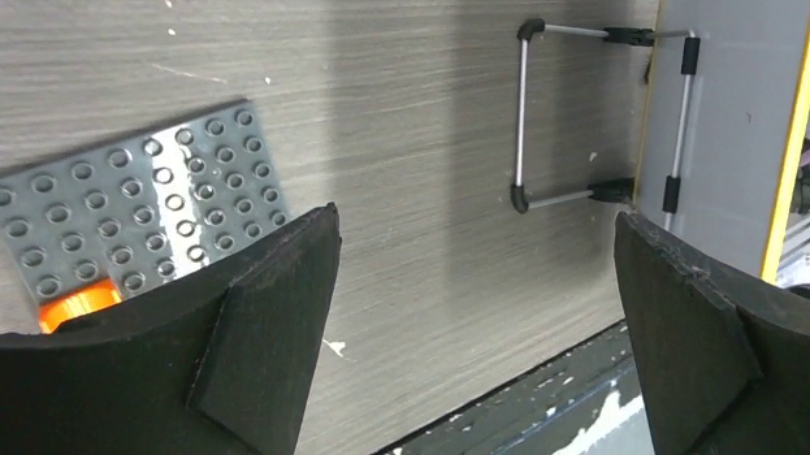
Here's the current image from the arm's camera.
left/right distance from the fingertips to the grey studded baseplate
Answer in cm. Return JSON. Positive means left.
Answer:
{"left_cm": 17.4}
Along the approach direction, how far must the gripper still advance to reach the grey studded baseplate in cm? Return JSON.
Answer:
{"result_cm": 7.9}
